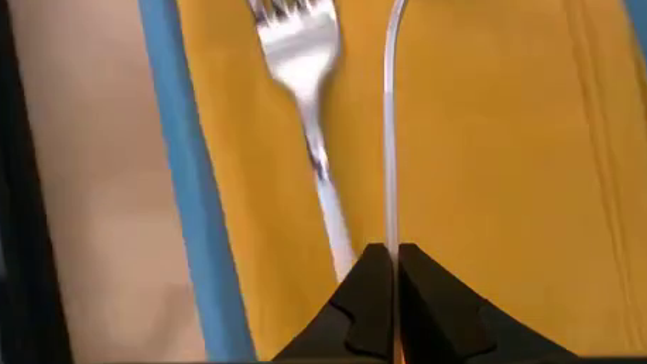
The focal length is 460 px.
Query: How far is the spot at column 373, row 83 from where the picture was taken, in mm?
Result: 119 mm
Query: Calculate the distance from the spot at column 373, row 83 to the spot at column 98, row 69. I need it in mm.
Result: 116 mm
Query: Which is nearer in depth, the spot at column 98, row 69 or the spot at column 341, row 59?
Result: the spot at column 341, row 59
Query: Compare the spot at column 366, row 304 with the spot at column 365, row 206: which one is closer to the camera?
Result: the spot at column 366, row 304
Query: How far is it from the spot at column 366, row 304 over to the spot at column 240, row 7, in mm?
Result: 94 mm
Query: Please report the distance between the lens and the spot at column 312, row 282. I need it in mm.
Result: 129 mm
